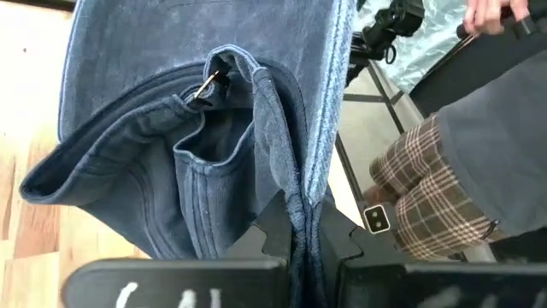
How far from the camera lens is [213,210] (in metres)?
0.130

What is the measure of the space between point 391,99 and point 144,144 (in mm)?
2509

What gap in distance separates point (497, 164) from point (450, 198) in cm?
14.4

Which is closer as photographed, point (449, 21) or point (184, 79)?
point (184, 79)

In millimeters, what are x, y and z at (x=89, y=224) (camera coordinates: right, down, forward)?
(-224, 82, 331)

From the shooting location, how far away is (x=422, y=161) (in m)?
0.855

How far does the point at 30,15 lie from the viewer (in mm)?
417

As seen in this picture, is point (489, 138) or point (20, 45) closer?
point (20, 45)

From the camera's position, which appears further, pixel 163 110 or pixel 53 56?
pixel 53 56

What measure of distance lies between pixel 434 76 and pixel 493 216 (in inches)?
66.53

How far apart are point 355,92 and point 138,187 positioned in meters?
2.295

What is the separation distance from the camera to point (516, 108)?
64.5 centimetres

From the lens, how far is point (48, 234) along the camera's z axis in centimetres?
31.0

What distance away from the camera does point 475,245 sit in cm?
79.9

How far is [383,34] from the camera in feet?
2.380

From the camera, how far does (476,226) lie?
0.742m

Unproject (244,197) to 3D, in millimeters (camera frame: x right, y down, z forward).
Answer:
(-15, 19, 132)

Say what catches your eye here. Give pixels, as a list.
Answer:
- brass buckle (205, 85)
